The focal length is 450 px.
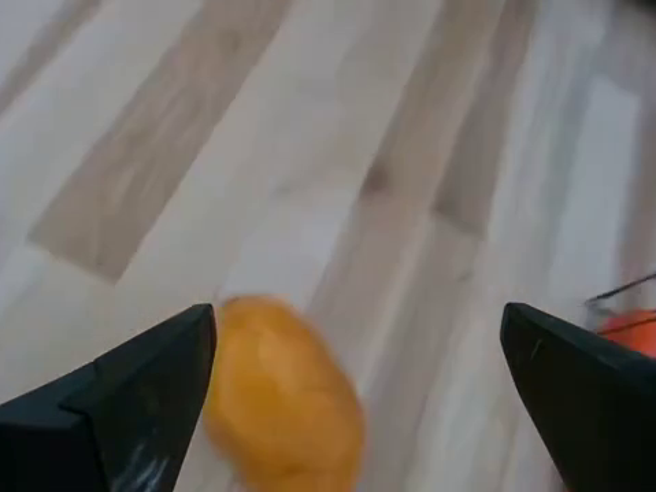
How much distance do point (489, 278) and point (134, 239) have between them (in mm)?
202

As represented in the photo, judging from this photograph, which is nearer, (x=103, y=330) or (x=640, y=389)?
(x=640, y=389)

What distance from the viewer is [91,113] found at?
232 millimetres

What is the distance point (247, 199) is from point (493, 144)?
0.577 feet

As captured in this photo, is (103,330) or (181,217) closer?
(103,330)

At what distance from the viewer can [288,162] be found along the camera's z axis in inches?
10.09

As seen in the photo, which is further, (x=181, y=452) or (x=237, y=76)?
(x=237, y=76)

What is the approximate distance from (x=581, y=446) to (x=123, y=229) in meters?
0.206

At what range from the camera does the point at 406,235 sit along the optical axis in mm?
264

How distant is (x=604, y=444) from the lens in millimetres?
74

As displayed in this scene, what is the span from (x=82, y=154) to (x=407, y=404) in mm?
211

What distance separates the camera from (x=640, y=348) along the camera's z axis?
24.8cm

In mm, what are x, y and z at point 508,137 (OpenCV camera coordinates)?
(126, -75, 314)

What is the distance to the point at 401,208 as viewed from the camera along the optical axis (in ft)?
0.882

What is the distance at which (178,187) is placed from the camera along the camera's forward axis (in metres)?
0.233

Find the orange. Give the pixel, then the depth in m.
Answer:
(282, 398), 0.157 m

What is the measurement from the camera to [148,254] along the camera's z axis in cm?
21.7

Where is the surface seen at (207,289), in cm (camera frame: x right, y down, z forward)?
(-6.0, 2.2, 22.0)
